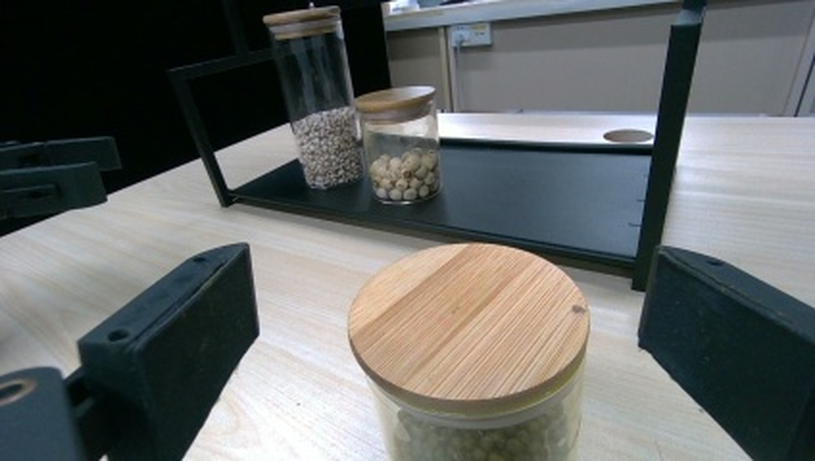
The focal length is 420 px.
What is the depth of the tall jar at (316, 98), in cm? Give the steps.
Real span ≈ 6.5 cm
Opposite edges: (286, 103), (353, 92)
Span in pixels = √((353 - 286)² + (103 - 92)²) = 68 px
Distance from the camera = focal length · real span / span in pixels = 420 · 6.5 / 68 = 40.1 cm
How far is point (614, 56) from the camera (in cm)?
168.2
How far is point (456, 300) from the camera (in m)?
0.145
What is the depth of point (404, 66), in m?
2.146
